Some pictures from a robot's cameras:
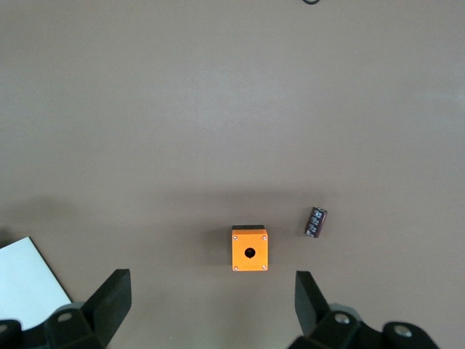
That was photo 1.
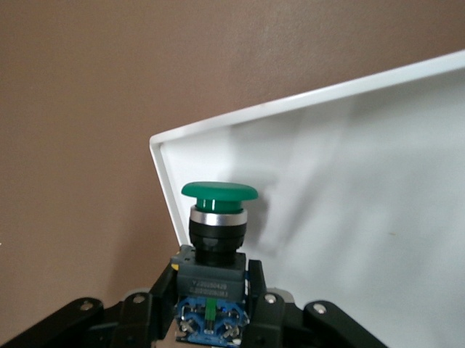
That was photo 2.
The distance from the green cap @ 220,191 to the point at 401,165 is 15.1 centimeters.
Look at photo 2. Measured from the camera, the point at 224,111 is 24.3 centimeters away.
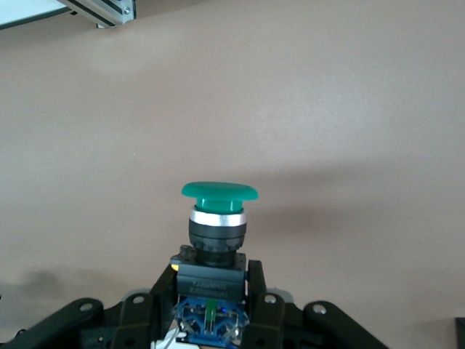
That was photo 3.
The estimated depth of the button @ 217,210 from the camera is 13.7 centimeters.
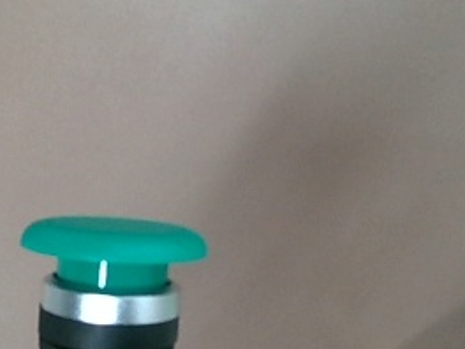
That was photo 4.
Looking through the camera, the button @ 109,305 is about 13.1 centimeters away.
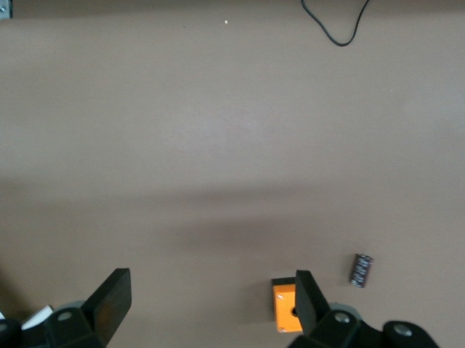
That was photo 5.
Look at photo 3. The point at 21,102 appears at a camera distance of 56.2 centimeters.
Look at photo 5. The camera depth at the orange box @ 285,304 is 52.3 centimeters.
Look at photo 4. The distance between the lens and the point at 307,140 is 49.8 centimeters.
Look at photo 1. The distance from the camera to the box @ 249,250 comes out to 58.0 centimeters.
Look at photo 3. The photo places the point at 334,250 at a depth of 45.4 centimeters.
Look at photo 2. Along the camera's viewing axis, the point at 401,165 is 20.8 centimeters out.
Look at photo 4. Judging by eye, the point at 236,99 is 49.3 centimeters from the camera.
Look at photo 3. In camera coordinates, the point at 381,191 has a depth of 42.8 centimeters.
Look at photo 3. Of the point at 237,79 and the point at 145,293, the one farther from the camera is the point at 237,79.
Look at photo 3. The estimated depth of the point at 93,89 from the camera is 52.1 centimeters.
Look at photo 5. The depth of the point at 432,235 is 58.2 centimeters.
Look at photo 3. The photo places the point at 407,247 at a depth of 42.9 centimeters.
